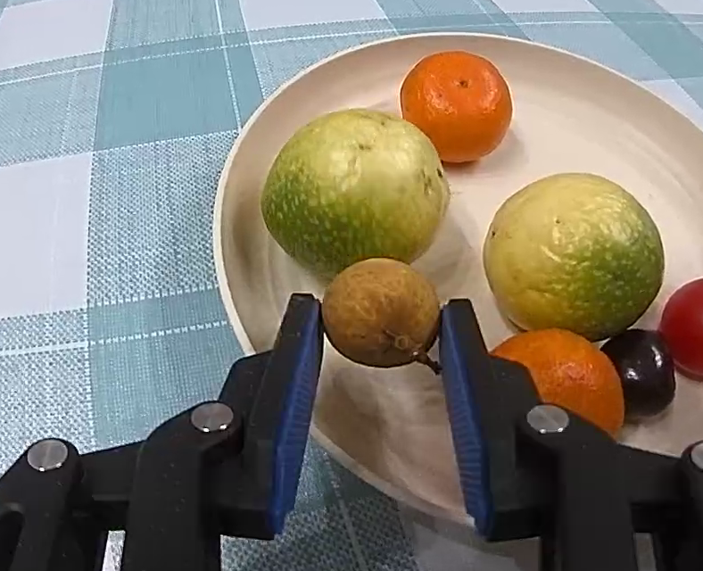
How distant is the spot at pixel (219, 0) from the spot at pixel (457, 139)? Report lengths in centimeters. 17.5 centimetres
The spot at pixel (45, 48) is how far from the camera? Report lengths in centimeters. 23.4 centimetres
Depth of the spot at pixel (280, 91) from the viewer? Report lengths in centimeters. 17.9 centimetres
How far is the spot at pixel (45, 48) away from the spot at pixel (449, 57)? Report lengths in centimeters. 20.7 centimetres
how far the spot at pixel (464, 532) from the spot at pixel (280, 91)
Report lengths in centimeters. 14.9 centimetres
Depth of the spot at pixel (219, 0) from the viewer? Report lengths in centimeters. 26.7 centimetres
